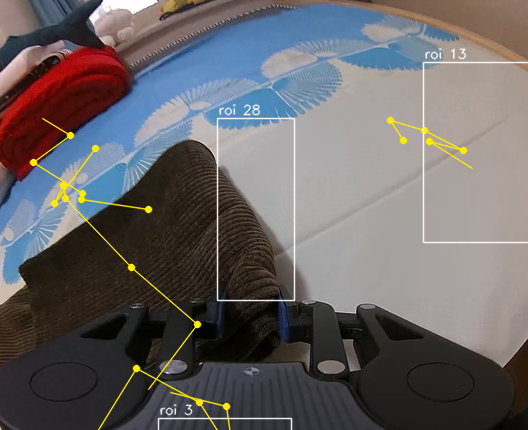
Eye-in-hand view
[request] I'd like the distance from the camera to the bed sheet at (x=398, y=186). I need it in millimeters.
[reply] Close to 245 millimeters.
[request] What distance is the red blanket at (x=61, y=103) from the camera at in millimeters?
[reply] Around 643 millimeters.
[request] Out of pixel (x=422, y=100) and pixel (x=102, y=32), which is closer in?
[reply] Going with pixel (x=422, y=100).
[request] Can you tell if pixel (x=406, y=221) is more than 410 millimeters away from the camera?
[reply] No.
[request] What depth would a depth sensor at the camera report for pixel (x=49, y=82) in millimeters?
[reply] It's about 580 millimeters away.
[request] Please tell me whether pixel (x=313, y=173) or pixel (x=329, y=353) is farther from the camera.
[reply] Pixel (x=313, y=173), by depth.
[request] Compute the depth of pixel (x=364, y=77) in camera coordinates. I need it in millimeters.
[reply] Roughly 398 millimeters.
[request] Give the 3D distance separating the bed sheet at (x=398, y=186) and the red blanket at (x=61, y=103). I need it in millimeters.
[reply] Around 955 millimeters.
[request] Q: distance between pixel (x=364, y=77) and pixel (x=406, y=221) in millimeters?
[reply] Best guess: 304 millimeters.
